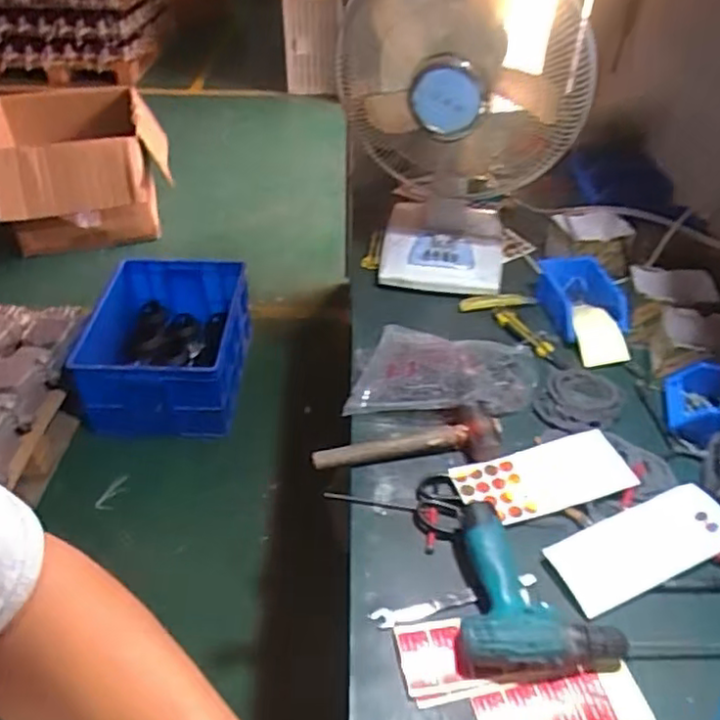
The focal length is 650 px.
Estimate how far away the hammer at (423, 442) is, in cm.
95.8
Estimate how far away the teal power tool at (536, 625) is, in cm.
77.5
